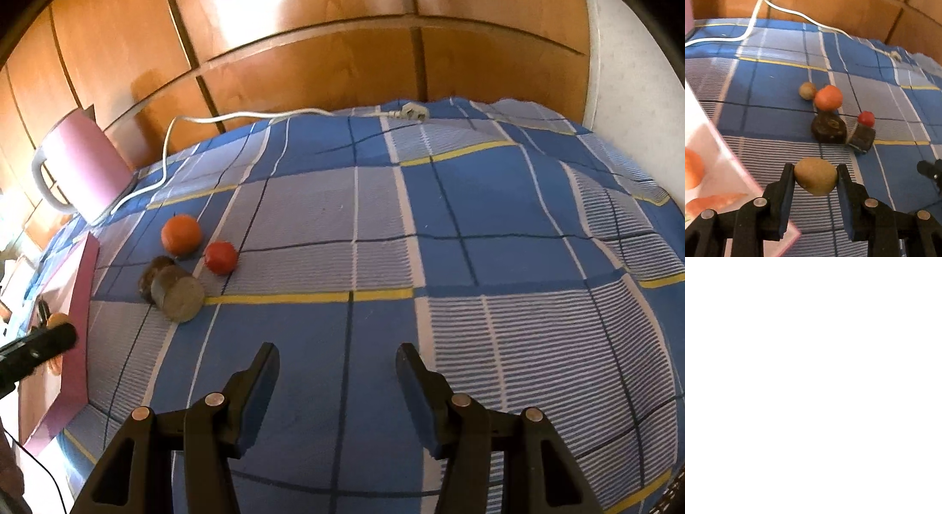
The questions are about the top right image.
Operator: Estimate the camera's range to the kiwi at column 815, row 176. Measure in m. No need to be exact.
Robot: 0.10 m
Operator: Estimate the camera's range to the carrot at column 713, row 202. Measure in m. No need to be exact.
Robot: 0.12 m
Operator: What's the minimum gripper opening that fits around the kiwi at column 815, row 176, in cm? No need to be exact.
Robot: 3 cm
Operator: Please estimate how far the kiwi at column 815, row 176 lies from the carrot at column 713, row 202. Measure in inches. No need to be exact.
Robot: 4 in
